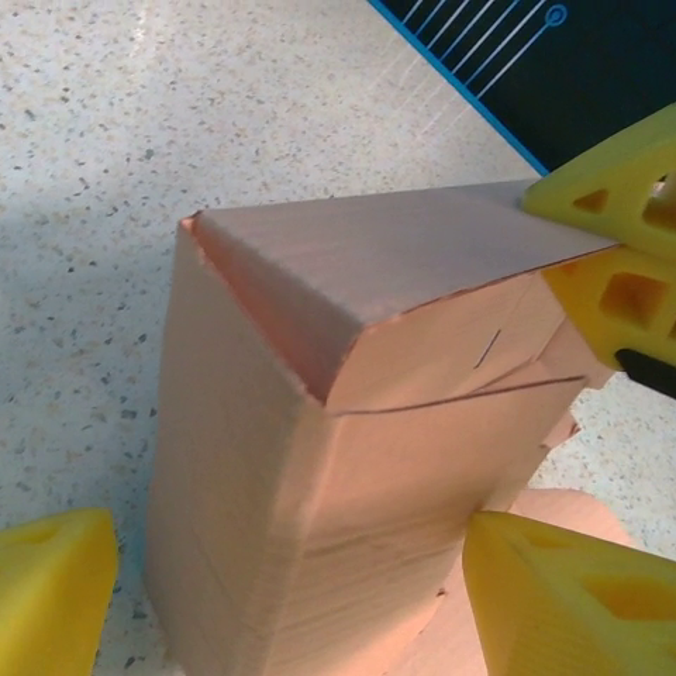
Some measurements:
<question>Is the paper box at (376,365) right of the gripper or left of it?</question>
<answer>Right.</answer>
